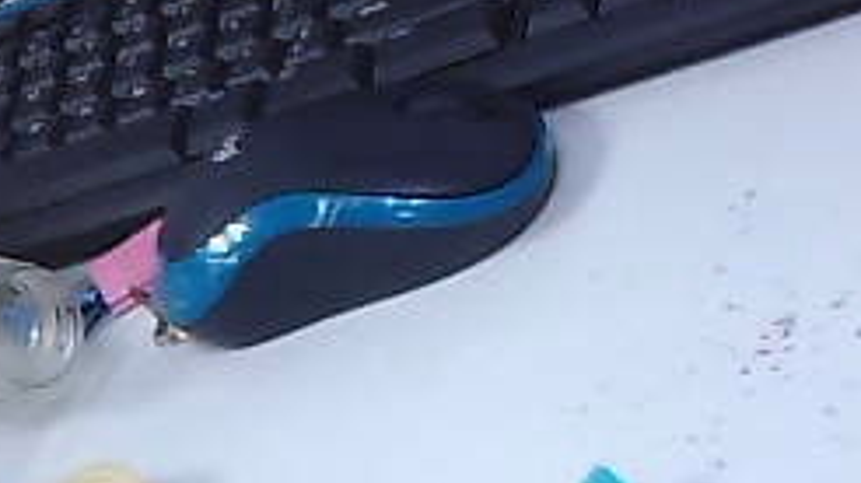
how long the blue mouse at pixel (351, 201) is in millimetres? -> 91
To pick up the blue mouse at pixel (351, 201), how wide is it across in millimetres? -> 46
what is distance of the blue mouse at pixel (351, 201) to the camera
Give it in millimetres. -> 340
